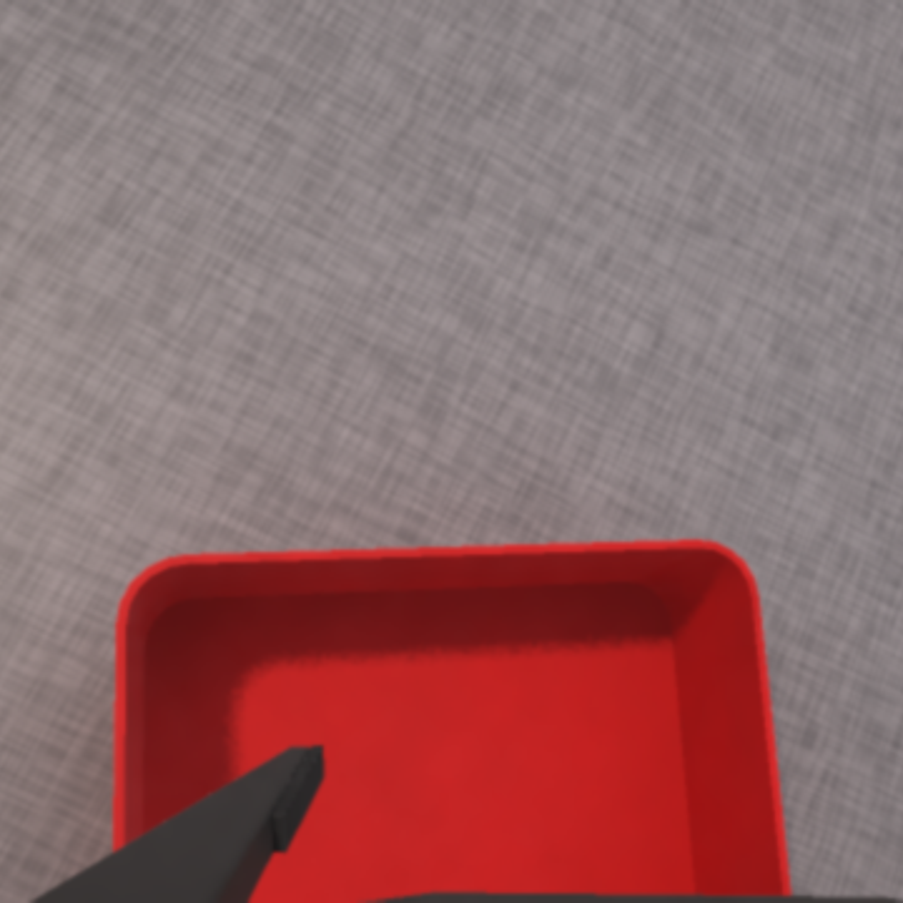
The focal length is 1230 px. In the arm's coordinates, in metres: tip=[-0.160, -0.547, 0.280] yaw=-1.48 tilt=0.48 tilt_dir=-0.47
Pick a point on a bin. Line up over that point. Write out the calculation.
Bin: pixel (465, 716)
Spot straight below the gripper: (421, 765)
Error right in the picture ≈ 0.012 m
Error up in the picture ≈ 0.015 m
Picture right, in the arm's axes = (cos(yaw), sin(yaw)) = (cos(-1.48), sin(-1.48)) = (0.091, -0.996)
Picture up, in the arm's axes = (-sin(yaw), cos(yaw)) = (0.996, 0.091)
Move = error right × picture right + error up × picture up = 0.012 × (0.091, -0.996) + 0.015 × (0.996, 0.091) = (0.016, -0.011) m
New position = tip + move = (-0.160, -0.547) + (0.016, -0.011) = (-0.144, -0.558) m
Distance to move = √(0.016² + (-0.011)²) = 0.019 m
Lined up to begin with (within 0.02 m)? 0.019 < 0.02, so yes
